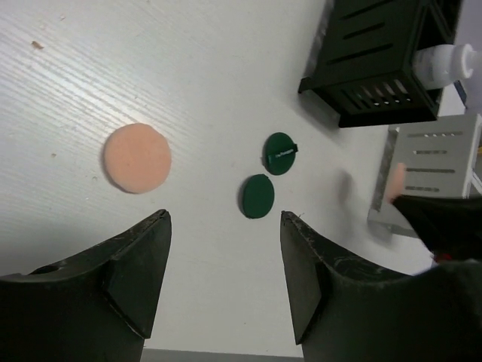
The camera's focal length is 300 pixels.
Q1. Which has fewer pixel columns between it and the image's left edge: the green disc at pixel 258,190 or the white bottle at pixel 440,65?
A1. The green disc.

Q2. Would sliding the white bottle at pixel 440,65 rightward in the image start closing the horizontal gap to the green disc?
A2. No.

